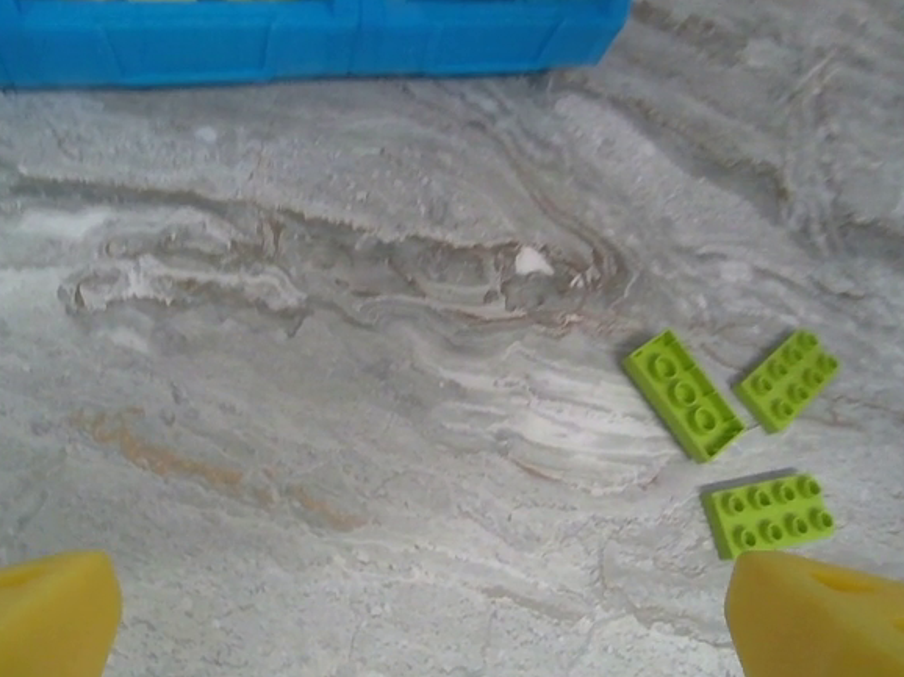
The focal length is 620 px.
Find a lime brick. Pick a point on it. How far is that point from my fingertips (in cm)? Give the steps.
Where the fingertips would meet: at (421, 586), depth ≈ 9.3 cm
Lime brick: at (792, 377), depth ≈ 33.2 cm
Ahead = object depth - fingertip depth = 33.2 - 9.3 = 23.9 cm
Right of the fingertips ≈ 20.6 cm
Down from the fingertips ≈ -2.3 cm
Total distance = √(ahead² + right² + down²) = √(23.9² + 20.6² + (-2.3)²) = 31.6 cm
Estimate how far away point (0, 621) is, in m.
0.069
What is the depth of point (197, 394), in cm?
26.0
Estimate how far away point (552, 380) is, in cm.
30.5
